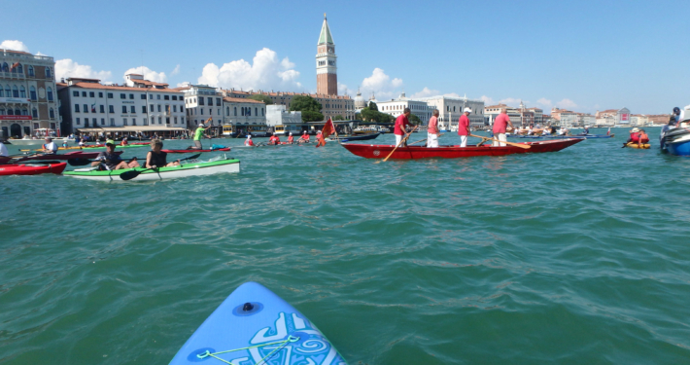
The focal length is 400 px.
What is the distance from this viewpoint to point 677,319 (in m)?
2.93

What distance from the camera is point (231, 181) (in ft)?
33.9

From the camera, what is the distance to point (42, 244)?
5207 mm

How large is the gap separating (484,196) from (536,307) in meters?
4.43

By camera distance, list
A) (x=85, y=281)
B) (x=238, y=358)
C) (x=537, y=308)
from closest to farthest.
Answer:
(x=238, y=358) → (x=537, y=308) → (x=85, y=281)

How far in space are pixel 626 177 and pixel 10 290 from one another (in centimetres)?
1177

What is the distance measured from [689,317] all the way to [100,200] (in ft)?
30.8

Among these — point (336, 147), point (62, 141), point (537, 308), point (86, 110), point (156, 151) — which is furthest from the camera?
point (86, 110)

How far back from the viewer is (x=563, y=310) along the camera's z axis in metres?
3.07

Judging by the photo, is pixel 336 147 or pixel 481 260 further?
pixel 336 147

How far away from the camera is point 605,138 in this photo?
3609 centimetres

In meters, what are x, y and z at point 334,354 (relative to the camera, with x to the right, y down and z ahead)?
(-0.06, 0.95, 2.19)

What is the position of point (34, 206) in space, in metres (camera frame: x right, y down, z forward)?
(-6.04, 0.47, 7.70)

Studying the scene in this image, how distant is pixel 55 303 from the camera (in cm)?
351

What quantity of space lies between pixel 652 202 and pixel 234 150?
2301cm

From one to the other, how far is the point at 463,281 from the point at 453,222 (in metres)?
2.06

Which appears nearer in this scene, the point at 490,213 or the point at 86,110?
the point at 490,213

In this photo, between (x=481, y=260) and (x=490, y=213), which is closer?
(x=481, y=260)

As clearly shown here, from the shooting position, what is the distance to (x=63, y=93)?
53.8 meters

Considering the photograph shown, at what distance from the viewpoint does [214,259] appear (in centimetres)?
444

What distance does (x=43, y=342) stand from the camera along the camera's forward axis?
2.88 meters

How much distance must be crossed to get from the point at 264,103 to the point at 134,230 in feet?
242

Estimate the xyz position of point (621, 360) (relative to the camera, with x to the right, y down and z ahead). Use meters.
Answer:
(1.74, 1.12, 2.49)
